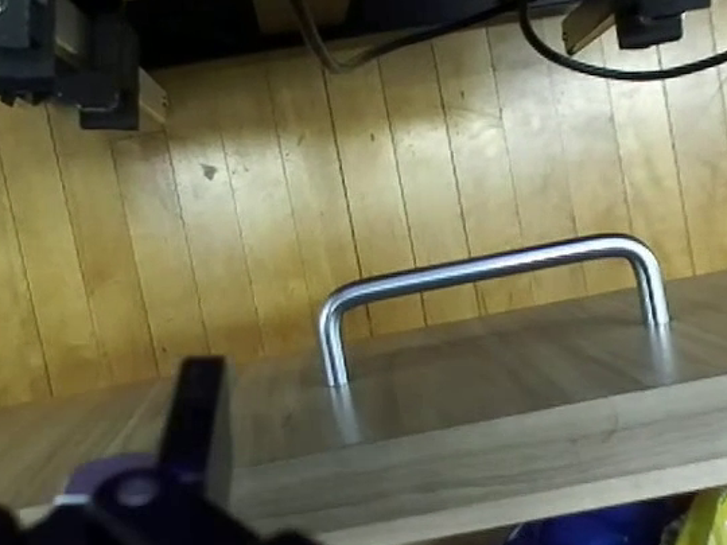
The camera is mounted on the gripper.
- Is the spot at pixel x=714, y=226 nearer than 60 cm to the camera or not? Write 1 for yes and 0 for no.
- 0
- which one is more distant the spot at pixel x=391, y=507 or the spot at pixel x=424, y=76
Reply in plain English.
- Between the spot at pixel x=391, y=507 and the spot at pixel x=424, y=76, the one lying at greater depth is the spot at pixel x=424, y=76.
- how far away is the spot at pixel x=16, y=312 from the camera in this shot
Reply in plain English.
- Along the camera's viewing axis, the spot at pixel x=16, y=312 is 99 cm out.
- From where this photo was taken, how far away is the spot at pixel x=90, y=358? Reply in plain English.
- The spot at pixel x=90, y=358 appears at a camera distance of 100 cm.
